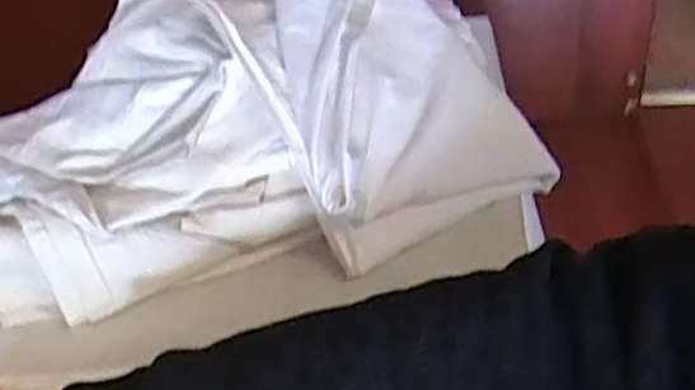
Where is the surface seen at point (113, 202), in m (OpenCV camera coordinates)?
(-0.152, 0.005, 0.516)

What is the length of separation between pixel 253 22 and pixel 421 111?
5.99 inches

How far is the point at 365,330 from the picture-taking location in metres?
0.370

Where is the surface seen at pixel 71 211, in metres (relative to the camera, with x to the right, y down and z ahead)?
(-0.174, 0.010, 0.502)

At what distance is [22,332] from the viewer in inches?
20.19

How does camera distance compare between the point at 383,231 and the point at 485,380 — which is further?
the point at 383,231

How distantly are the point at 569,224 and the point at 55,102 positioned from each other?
4.874ft

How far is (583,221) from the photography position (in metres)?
1.858

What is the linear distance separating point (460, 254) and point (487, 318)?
0.597 feet

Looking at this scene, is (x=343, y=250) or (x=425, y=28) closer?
(x=343, y=250)

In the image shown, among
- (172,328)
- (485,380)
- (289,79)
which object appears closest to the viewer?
(485,380)

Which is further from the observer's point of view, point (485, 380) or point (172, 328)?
point (172, 328)

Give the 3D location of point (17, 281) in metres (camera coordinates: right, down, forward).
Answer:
(-0.212, 0.055, 0.514)

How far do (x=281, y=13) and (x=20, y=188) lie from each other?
0.226 m

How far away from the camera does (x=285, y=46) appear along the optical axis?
1.890 feet

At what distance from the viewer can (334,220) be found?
0.496 metres

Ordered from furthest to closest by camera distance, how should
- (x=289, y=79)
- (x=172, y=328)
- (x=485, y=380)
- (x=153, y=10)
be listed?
1. (x=153, y=10)
2. (x=289, y=79)
3. (x=172, y=328)
4. (x=485, y=380)

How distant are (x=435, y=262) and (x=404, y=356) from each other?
17.9 cm

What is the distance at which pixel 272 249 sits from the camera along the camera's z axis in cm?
52.3

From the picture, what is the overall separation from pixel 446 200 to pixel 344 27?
0.154 m

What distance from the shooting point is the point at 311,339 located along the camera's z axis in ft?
1.235

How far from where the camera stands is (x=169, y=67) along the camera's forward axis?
581 millimetres

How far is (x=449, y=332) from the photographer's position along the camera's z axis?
35.6 centimetres
